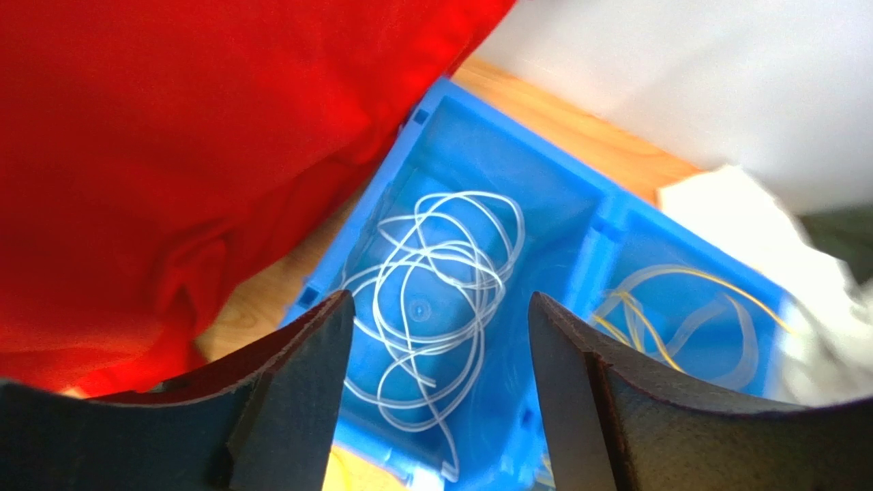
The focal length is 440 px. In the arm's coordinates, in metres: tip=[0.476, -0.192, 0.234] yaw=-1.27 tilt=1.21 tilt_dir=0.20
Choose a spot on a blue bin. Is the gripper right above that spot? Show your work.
Blue bin: pixel (601, 236)
Spot straight below the gripper: (368, 357)
Error right in the picture ≈ 0.141 m
Error up in the picture ≈ 0.076 m
Picture right, in the arm's axes = (cos(yaw), sin(yaw)) = (cos(-1.27), sin(-1.27)) = (0.296, -0.955)
Picture up, in the arm's axes = (-sin(yaw), cos(yaw)) = (0.955, 0.296)
Move = error right · picture right + error up · picture up = 0.141 · (0.296, -0.955) + 0.076 · (0.955, 0.296) = (0.114, -0.112) m
Goal = tip + move = (0.476, -0.192) + (0.114, -0.112) = (0.590, -0.304) m
Length of the move = √(0.114² + (-0.112)²) = 0.160 m
Lined up (within 0.02 m)? 0.160 ≥ 0.02, so no
